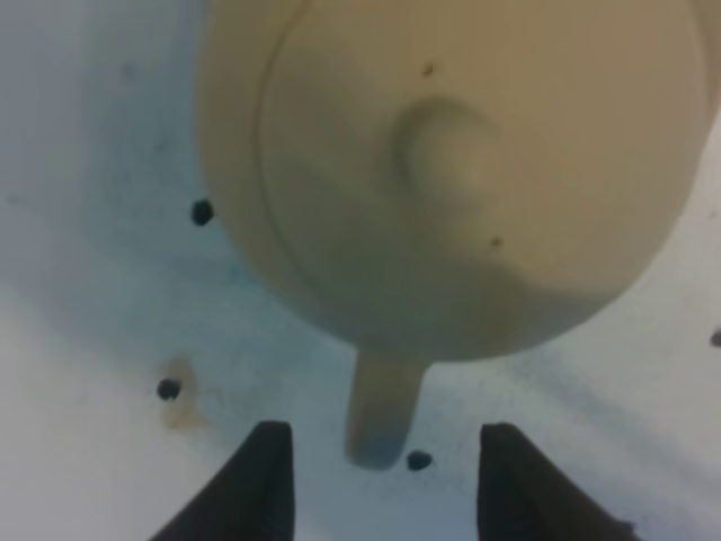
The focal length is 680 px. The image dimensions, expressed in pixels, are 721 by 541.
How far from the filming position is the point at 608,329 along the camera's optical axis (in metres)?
0.18

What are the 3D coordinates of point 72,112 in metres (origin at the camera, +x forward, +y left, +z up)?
(0.168, 0.069, 0.038)

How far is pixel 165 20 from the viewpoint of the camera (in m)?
0.16

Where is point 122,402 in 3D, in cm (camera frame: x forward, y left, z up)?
(20.4, 7.0, -4.0)

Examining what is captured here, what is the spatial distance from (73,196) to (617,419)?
0.16 m

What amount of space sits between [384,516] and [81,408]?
9.8 cm

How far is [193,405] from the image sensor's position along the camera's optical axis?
0.20 metres

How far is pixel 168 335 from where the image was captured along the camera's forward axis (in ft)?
0.63

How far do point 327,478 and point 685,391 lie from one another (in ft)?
0.34

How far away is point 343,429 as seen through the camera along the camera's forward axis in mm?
200

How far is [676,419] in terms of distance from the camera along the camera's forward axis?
18.6 cm

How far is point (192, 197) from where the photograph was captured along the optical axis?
174 millimetres

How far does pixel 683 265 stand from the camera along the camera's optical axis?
16.6 cm

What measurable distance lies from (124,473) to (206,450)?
30mm

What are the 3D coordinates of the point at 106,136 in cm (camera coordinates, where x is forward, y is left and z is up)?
(16.9, 6.2, 3.2)

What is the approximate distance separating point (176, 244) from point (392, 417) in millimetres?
77

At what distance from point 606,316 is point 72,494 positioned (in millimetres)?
173

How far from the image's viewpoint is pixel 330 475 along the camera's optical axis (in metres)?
0.21
